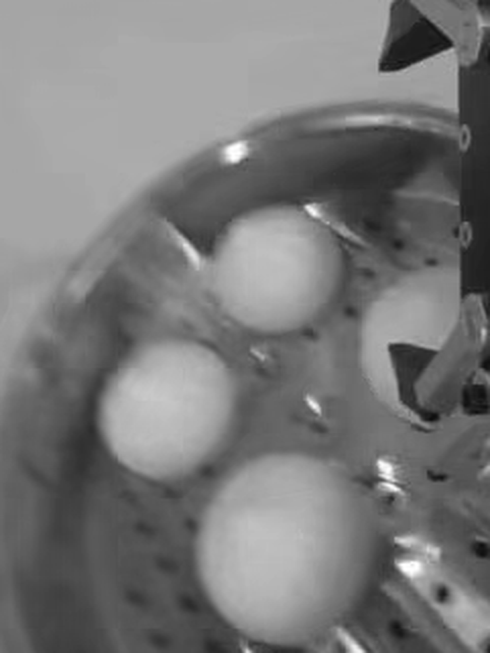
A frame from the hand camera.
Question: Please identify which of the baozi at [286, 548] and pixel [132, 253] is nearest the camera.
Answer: The baozi at [286, 548]

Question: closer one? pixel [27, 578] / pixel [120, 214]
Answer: Pixel [27, 578]

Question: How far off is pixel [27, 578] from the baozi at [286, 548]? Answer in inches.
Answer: 5.0 inches

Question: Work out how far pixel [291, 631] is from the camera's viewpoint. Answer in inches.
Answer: 11.4 inches

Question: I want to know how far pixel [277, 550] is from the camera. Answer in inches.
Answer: 11.0 inches

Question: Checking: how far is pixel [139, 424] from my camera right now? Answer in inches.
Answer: 14.2 inches

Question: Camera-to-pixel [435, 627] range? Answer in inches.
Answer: 11.1 inches

